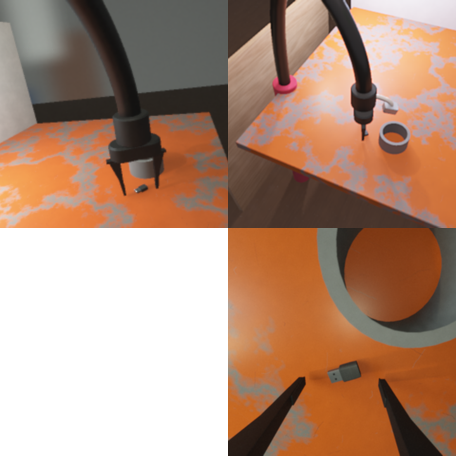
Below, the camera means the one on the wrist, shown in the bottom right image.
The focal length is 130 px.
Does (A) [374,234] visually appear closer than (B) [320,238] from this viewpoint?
No

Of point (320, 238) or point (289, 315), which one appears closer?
point (320, 238)

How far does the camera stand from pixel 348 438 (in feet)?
0.489

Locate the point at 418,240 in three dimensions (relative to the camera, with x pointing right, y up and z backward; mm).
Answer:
(57, 75, -91)

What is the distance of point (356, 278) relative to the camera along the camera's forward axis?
102 mm

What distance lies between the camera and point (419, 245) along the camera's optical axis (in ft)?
0.300

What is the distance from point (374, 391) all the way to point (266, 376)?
0.110m

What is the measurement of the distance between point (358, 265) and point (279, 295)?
0.070 m

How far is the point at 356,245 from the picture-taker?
96 mm

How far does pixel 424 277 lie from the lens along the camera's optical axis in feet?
0.317

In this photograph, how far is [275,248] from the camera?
102 millimetres

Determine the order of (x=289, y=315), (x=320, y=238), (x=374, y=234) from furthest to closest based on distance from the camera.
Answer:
(x=289, y=315) > (x=374, y=234) > (x=320, y=238)

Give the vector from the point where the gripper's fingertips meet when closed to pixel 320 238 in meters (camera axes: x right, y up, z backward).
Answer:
(-0.009, 0.082, 0.067)

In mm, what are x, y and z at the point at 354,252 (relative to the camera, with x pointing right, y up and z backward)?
(10, 68, -97)

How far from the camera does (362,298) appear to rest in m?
0.105

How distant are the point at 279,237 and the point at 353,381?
0.443ft

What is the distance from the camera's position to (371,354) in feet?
0.388

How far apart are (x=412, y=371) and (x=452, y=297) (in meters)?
0.071

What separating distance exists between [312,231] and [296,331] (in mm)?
78

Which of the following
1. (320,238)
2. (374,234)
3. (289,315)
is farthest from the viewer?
(289,315)

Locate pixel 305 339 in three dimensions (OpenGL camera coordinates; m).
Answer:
(-0.033, 0.002, -0.120)

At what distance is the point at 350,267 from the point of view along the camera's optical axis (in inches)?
3.95

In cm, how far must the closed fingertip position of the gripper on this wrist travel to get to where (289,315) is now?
7.6

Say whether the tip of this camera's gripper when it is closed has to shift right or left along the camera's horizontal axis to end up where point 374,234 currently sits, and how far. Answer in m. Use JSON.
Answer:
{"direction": "right", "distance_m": 0.024}

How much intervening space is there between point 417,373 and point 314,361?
101 mm
